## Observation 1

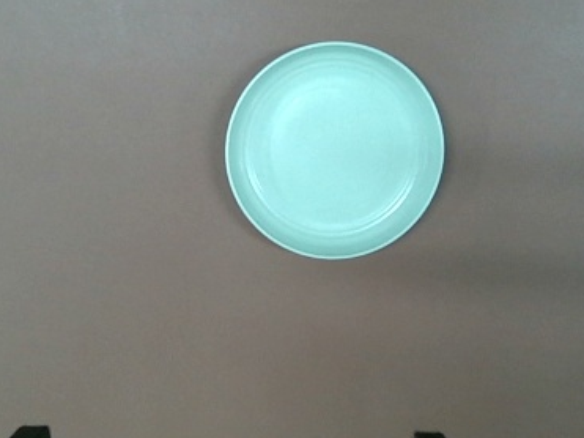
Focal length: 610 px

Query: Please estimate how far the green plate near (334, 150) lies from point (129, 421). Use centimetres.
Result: 36.9 cm.
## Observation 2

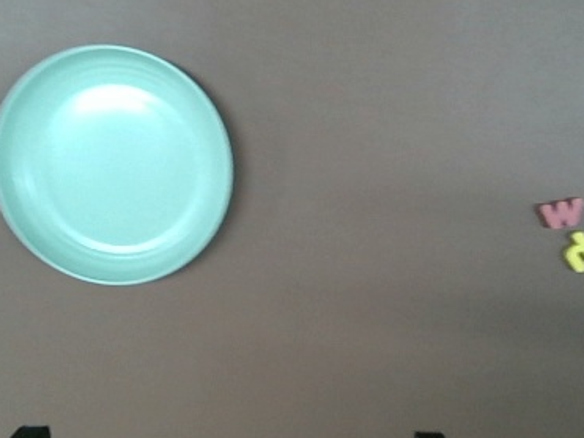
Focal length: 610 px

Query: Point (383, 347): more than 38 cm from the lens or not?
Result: Yes.
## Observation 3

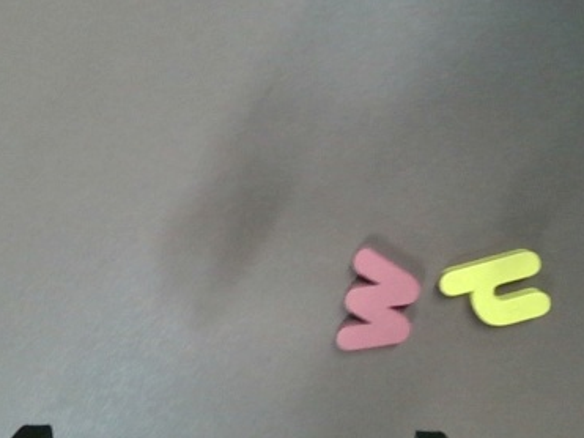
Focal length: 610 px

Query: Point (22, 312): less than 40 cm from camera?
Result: Yes.
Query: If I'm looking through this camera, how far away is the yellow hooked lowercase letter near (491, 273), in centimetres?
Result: 20.9 cm.
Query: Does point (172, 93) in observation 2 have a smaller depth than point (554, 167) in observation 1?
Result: Yes.
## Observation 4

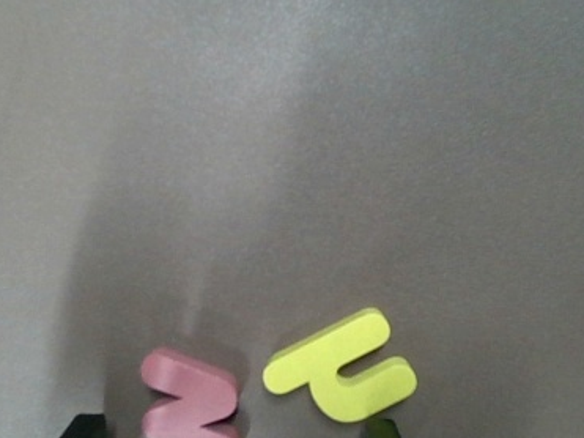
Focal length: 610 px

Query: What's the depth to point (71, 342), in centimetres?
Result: 15.7 cm.
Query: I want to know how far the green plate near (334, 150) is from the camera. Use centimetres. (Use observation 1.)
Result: 58.2 cm.
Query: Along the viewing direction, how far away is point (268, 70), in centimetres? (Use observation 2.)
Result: 51.7 cm.
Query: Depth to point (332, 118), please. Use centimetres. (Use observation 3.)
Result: 21.3 cm.
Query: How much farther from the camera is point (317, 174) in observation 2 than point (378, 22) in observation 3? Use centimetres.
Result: 32.6 cm.
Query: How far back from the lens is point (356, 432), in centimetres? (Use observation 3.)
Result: 22.4 cm.
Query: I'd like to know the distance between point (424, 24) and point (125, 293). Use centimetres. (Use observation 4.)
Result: 10.2 cm.
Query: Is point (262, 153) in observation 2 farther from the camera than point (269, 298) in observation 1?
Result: No.
